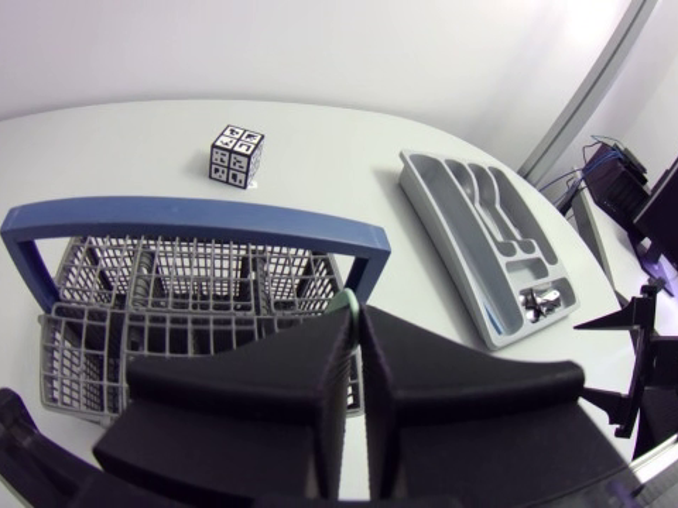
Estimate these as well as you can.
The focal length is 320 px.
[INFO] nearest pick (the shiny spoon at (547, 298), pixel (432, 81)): The shiny spoon at (547, 298)
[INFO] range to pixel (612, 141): 1027 millimetres
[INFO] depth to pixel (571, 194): 1109 millimetres
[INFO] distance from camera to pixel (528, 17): 577 millimetres
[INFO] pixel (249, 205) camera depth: 133 millimetres
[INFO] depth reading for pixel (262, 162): 483 millimetres
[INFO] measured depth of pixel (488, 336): 368 millimetres
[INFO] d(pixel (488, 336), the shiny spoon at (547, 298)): 223 millimetres
